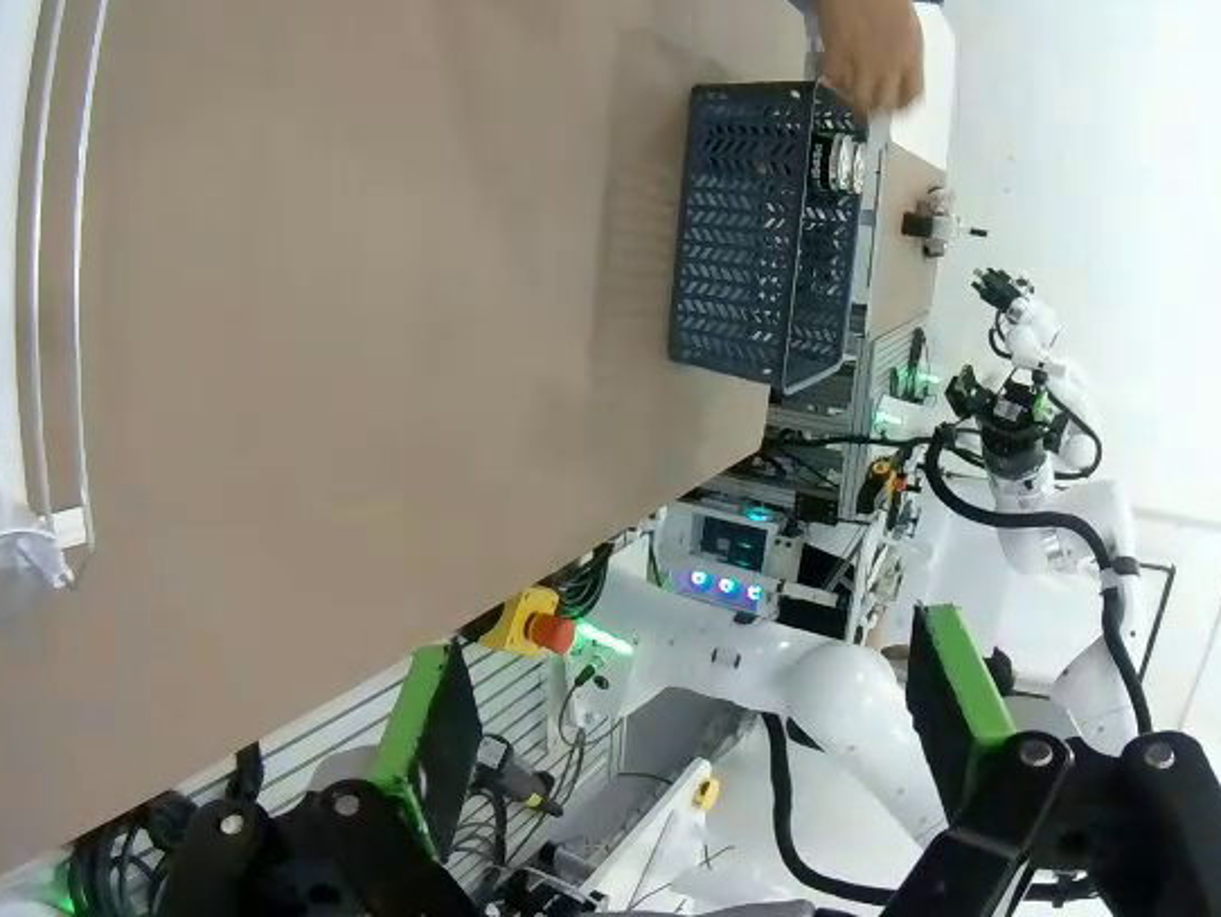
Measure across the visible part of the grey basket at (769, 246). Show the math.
Physical size ≈ 27.6 cm
Edge pixels: (754, 378), (782, 84)
Size in the image = √((782 − 754)² + (378 − 84)²) = 295 px
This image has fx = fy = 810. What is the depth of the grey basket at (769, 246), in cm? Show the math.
Depth = focal length × physical size ÷ size in the image = 810 × 27.6 ÷ 295 = 75.8 cm
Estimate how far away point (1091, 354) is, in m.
3.98
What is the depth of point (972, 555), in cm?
279.1
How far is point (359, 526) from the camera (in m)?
0.47
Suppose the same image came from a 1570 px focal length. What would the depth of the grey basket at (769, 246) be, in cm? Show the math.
Depth = focal length × physical size ÷ size in the image = 1570 × 27.6 ÷ 295 = 146.9 cm
